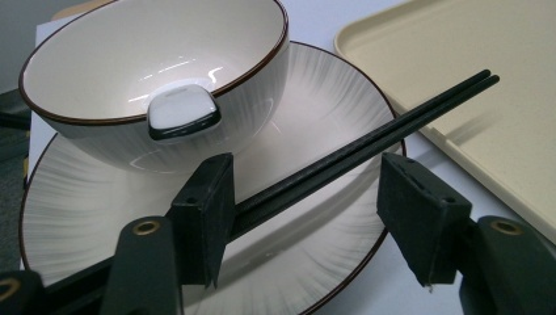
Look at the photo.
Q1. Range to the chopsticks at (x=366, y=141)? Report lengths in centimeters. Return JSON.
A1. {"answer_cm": 11}

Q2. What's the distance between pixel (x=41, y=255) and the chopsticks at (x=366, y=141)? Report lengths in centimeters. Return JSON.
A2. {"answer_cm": 14}

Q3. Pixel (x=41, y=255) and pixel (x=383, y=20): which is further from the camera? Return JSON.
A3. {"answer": "pixel (x=383, y=20)"}

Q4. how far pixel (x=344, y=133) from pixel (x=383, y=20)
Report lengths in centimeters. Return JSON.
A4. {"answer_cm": 13}

